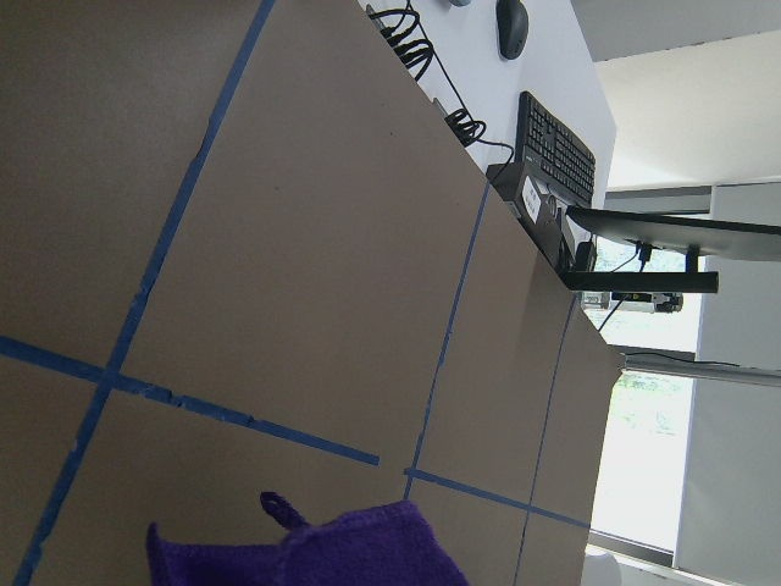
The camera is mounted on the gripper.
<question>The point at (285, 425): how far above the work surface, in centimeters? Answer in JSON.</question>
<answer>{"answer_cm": 0.0}</answer>
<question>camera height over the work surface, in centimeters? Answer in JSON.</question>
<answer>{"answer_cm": 35.8}</answer>
